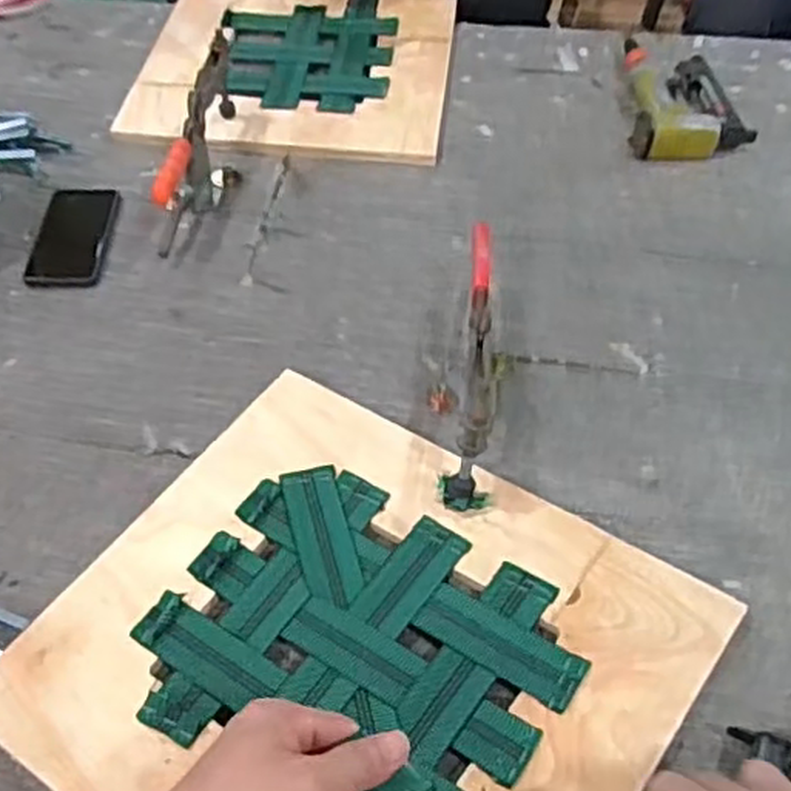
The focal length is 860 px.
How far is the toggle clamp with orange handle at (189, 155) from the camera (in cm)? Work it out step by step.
Opposite edges: (223, 25), (164, 257)
Real span ≈ 27.1 cm
Apparent span = √((223 − 164)² + (257 − 25)²) = 239 px
Depth = focal length × real span / apparent span = 860 × 27.1 / 239 = 97.5 cm
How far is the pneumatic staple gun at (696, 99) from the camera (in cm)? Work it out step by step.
Opposite edges: (629, 135), (757, 135)
Real span ≈ 15.9 cm
Apparent span = 757 − 629 = 128 px
Depth = focal length × real span / apparent span = 860 × 15.9 / 128 = 106.8 cm
